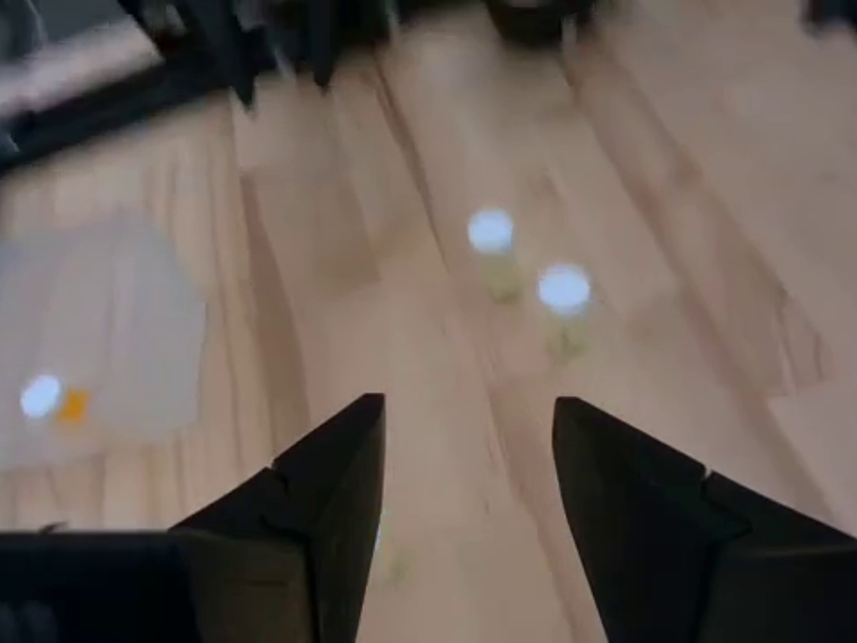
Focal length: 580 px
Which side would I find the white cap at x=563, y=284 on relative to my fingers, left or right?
right

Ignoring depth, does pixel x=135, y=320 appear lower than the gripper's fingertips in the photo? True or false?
false

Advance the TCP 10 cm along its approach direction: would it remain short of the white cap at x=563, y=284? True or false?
true

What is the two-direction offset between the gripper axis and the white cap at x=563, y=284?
6.1 cm right and 2.8 cm down

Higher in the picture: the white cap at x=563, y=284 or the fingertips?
the white cap at x=563, y=284

